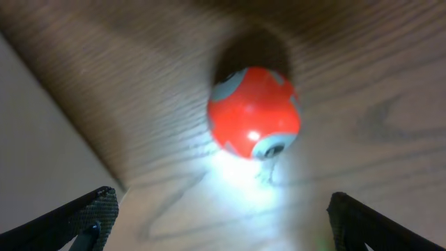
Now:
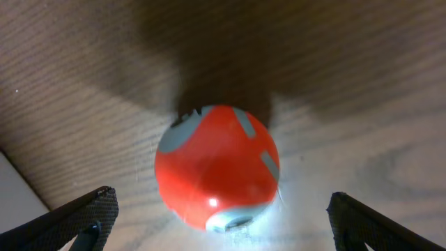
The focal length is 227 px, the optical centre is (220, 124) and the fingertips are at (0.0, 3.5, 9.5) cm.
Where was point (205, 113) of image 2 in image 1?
[245, 72]
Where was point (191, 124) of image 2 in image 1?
[236, 79]
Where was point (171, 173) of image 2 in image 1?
[223, 115]
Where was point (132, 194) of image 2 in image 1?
[174, 152]
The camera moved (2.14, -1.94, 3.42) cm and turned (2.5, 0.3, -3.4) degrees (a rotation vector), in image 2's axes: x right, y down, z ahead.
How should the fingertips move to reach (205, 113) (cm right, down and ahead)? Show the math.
Match in image 1: (245, 72)
Lens distortion: small
With the camera's turn undone = (245, 72) rotated by (-2.5, -0.3, 3.4) degrees = (246, 84)
Parallax in x = 246 − 205 = 41 px
Pixels from centre = 246 − 220 = 26 px
Depth = (focal length × move right − pixels from centre × move ahead) ÷ parallax = (227 × 2.14 − 26 × 3.42) ÷ 41 = (485.78 − 88.92) ÷ 41 = 396.86 ÷ 41 = 9.7 cm
Right of the camera = (x − centre x) × depth ÷ focal length = (205 − 220) × 9.7 ÷ 227 = -0.6 cm
Down from the camera = (y − centre y) × depth ÷ focal length = (113 − 124) × 9.7 ÷ 227 = -0.5 cm
From the fingertips = (right, down, depth) − fingertips = (-0.6, -0.5, 9.7) − (0.0, 3.5, 9.5) = (-0.6, -4.0, 0.2) cm
Would closing now pinch that exact spot? no
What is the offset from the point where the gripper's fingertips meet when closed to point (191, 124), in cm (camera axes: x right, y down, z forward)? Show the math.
Match in image 1: (236, 79)
Lens distortion: small
With the camera's turn undone = (236, 79) rotated by (-2.5, -0.3, 3.4) degrees = (237, 90)
Parallax in x = 237 − 191 = 46 px
Pixels from centre = 237 − 220 = 17 px
Depth = (focal length × move right − pixels from centre × move ahead) ÷ parallax = (227 × 2.14 − 17 × 3.42) ÷ 46 = (485.78 − 58.14) ÷ 46 = 427.64 ÷ 46 = 9.3 cm
Right of the camera = (x − centre x) × depth ÷ focal length = (191 − 220) × 9.3 ÷ 227 = -1.2 cm
Down from the camera = (y − centre y) × depth ÷ focal length = (124 − 124) × 9.3 ÷ 227 = 0.0 cm
From the fingertips = (right, down, depth) − fingertips = (-1.2, 0.0, 9.3) − (0.0, 3.5, 9.5) = (-1.2, -3.5, -0.2) cm
Would closing now pinch that exact spot? no
